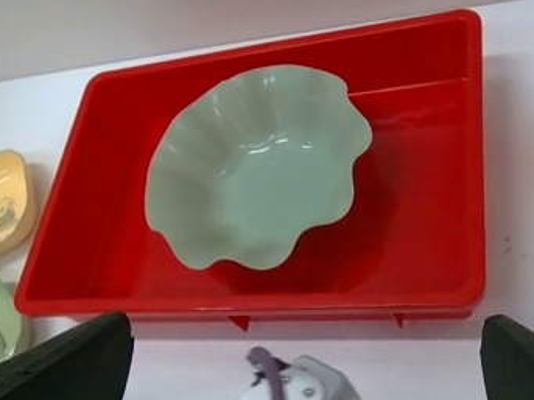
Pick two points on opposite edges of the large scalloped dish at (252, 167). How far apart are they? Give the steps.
Actual span: about 21.3 cm
Edge pixels: (165, 237), (347, 98)
Span in the image = sqrt((347 - 165)^2 + (237 - 98)^2) = 229 px
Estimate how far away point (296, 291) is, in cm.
57.1
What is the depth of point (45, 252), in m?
0.60
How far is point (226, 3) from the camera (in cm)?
70.1
